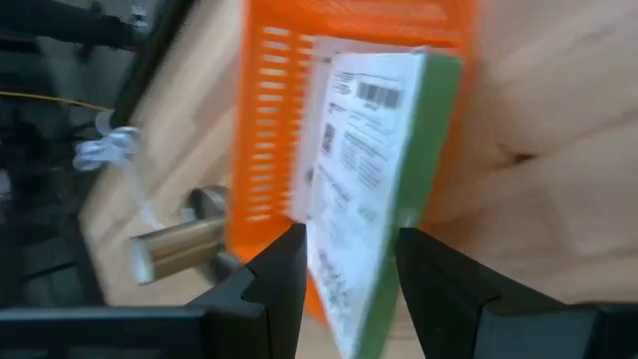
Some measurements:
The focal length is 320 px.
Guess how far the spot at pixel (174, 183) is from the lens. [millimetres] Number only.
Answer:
368
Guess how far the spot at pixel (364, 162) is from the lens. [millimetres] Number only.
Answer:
123
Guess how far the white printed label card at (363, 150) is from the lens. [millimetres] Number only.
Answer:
125
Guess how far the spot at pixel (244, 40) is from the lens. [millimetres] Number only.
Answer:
165
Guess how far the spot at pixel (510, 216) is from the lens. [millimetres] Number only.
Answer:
154
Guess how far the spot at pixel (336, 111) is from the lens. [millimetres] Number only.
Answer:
159
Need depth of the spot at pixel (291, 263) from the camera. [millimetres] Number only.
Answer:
77
